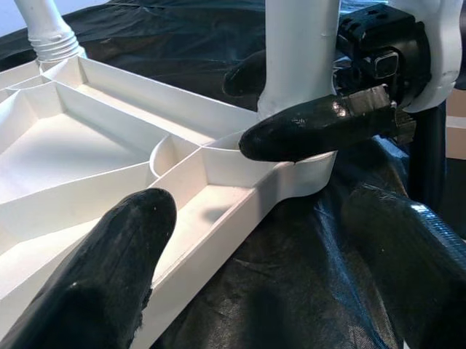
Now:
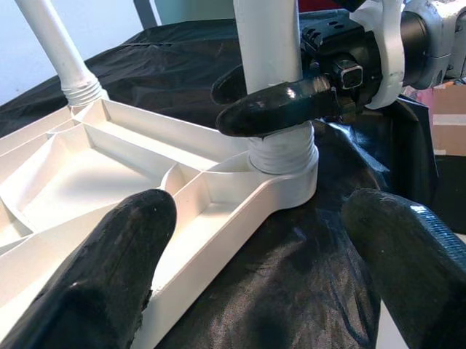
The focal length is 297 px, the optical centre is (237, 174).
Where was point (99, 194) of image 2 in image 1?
[70, 165]
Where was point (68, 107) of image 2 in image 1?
[37, 62]
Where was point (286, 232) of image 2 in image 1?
[296, 225]
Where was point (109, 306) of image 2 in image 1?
on the gripper
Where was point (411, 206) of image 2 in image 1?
on the gripper
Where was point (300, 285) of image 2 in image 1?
[316, 288]
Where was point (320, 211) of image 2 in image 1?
[335, 202]
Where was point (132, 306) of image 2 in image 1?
on the gripper
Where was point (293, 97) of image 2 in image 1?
moved
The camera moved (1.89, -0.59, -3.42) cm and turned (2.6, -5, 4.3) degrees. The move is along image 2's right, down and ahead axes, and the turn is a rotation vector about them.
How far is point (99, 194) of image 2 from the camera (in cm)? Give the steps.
Match in image 1: (70, 165)
Lens distortion: small
With the camera's turn undone = (70, 165) rotated by (-2.6, 5, -4.3) degrees = (103, 190)
Disparity in x = 103 - 99 = 4 px, too small to triangulate
Depth ≈ 27.5 cm
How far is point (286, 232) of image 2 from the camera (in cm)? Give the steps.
Match in image 1: (296, 225)
Lens distortion: small
With the camera's turn undone = (296, 225) rotated by (-2.6, 5, -4.3) degrees = (328, 235)
Disparity in x = 328 - 286 = 42 px
Pixels from centre = 328 - 237 = 91 px
Depth = (focal length × move right - pixels from centre × move ahead) / disparity = (297 × 1.89 - 91 × (-3.42)) / 42 = (561.33 - (-311.22)) / 42 = 872.55 / 42 = 20.8 cm
